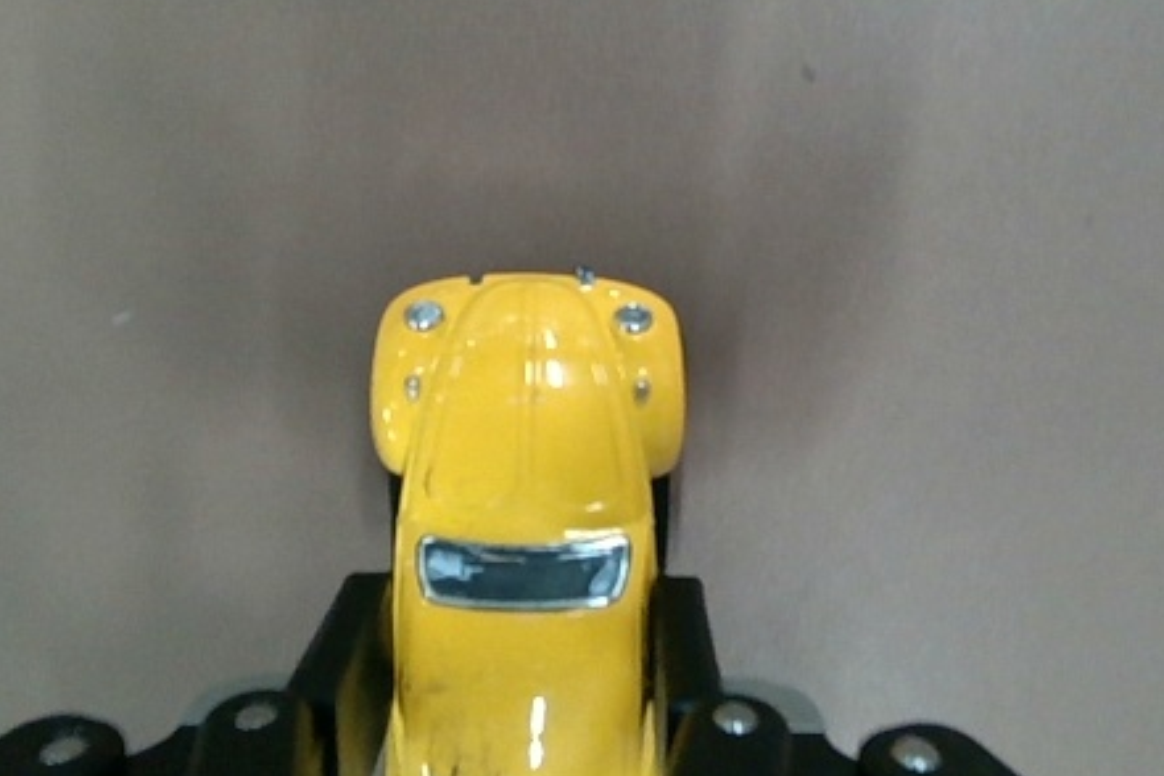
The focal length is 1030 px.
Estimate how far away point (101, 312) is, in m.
0.172
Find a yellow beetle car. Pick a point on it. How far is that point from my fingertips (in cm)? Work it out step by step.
Where the fingertips would meet: at (528, 634), depth ≈ 16.4 cm
Yellow beetle car: at (526, 391), depth ≈ 13.9 cm
Ahead = object depth - fingertip depth = 13.9 - 16.4 = -2.5 cm
Right of the fingertips ≈ 0.1 cm
Down from the fingertips ≈ -4.2 cm
Distance = √(ahead² + right² + down²) = √((-2.5)² + 0.1² + (-4.2)²) = 4.9 cm
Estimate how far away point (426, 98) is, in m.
0.162
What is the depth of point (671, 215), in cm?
16.2
